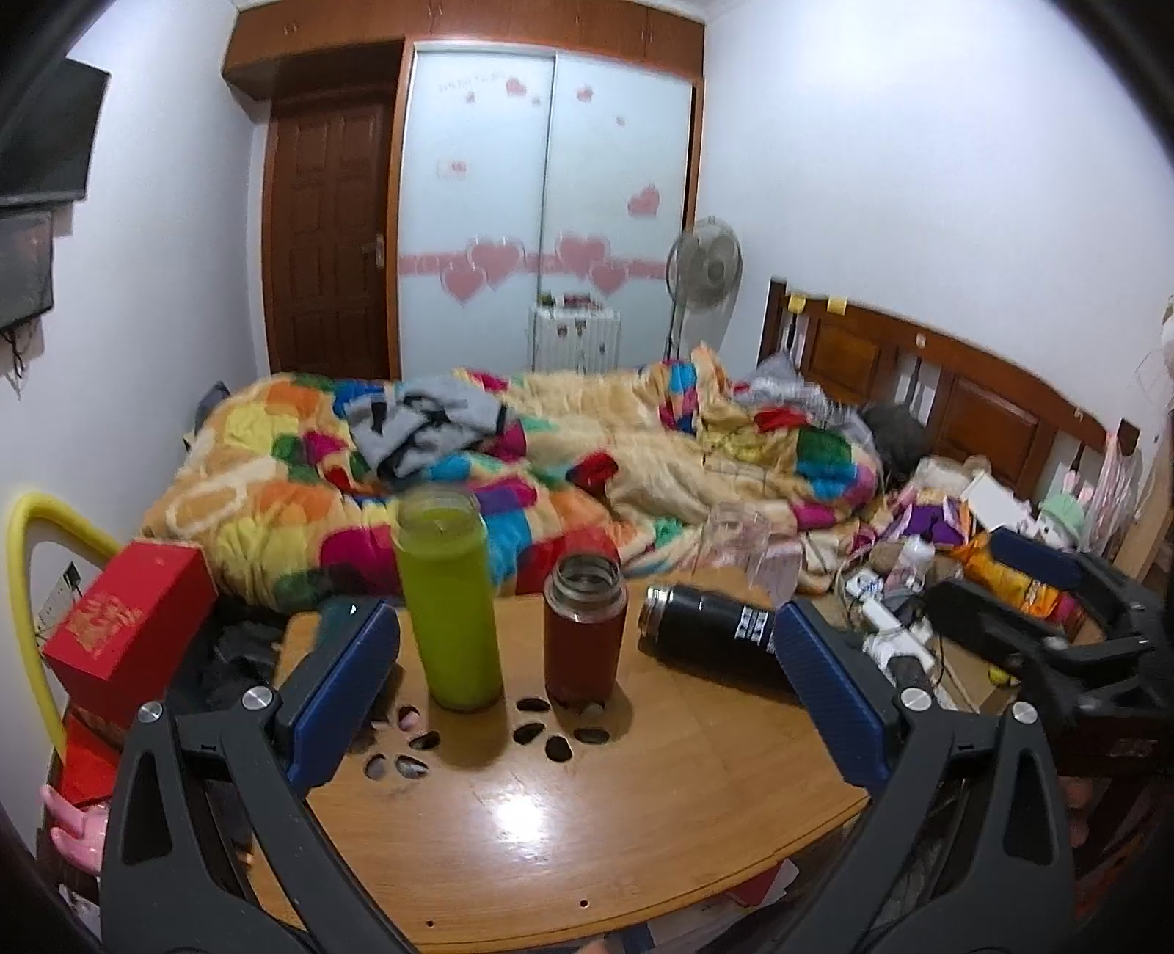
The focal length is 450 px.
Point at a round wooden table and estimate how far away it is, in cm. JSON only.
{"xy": [588, 822], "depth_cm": 24.3}
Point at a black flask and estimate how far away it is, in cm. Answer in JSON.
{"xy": [708, 624], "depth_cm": 36.4}
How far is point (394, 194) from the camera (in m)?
1.656
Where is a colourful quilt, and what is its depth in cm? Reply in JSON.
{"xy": [514, 470], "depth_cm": 77.5}
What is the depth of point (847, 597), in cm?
73.6
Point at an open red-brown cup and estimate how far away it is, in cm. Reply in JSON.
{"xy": [583, 630], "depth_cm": 29.7}
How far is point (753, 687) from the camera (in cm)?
35.9
